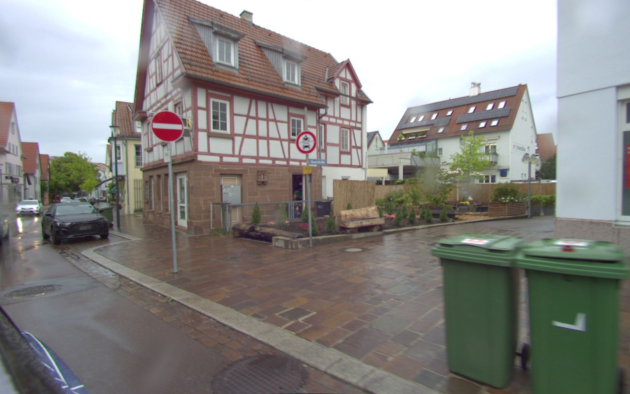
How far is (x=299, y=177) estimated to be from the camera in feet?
54.3

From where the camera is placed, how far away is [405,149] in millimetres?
43646

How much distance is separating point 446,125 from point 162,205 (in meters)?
39.4

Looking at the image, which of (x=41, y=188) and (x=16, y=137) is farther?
(x=41, y=188)

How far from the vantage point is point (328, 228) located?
1067 centimetres

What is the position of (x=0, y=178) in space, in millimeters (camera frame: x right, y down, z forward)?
(-39743, -2158, 42061)

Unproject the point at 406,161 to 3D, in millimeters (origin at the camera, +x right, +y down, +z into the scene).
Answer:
(11060, -3889, 37750)

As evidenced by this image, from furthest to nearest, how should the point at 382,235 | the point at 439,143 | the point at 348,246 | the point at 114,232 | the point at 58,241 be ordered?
the point at 439,143 > the point at 114,232 > the point at 58,241 > the point at 382,235 > the point at 348,246

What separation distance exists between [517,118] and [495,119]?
8.90 feet

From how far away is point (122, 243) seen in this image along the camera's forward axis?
11.5m

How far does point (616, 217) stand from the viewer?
6448 mm

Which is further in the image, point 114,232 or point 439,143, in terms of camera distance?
point 439,143

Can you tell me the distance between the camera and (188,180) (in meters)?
12.4

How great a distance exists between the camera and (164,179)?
1509 centimetres

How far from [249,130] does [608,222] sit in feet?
37.4

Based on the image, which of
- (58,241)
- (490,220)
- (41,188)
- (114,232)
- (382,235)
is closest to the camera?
(382,235)

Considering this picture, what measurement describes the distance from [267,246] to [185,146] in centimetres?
565

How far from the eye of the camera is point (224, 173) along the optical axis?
12701mm

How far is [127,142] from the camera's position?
88.9 feet

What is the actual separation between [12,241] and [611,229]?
767 inches

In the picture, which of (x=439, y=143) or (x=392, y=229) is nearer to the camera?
(x=392, y=229)

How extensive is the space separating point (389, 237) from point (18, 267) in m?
9.65

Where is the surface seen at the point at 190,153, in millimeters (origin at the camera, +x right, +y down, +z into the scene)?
(-4499, -1551, 12274)
